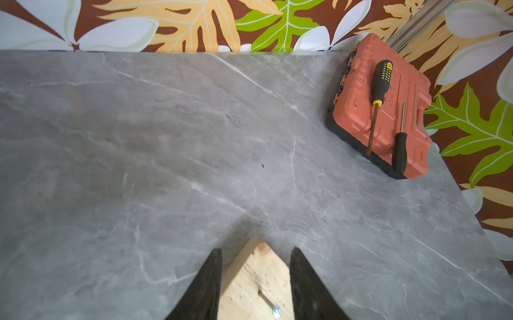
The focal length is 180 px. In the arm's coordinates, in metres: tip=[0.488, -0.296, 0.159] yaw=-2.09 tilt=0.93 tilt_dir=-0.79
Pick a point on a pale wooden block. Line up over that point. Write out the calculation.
Pale wooden block: at (257, 270)
Spot straight below the gripper: (216, 250)
Error right in the image ≈ 0.039 m
Error up in the image ≈ -0.017 m
Image right, in the arm's axes = (cos(yaw), sin(yaw)) = (cos(-2.09), sin(-2.09)) = (-0.496, -0.868)
Image up, in the arm's axes = (-sin(yaw), cos(yaw)) = (0.868, -0.496)
Move = error right × image right + error up × image up = 0.039 × (-0.496, -0.868) + (-0.017) × (0.868, -0.496) = (-0.034, -0.025) m
New position = tip + move = (0.488, -0.296) + (-0.034, -0.025) = (0.454, -0.321) m
Distance to move = √((-0.034)² + (-0.025)²) = 0.042 m
Lined up before the move (within 0.02 m)? 0.042 ≥ 0.02, so no
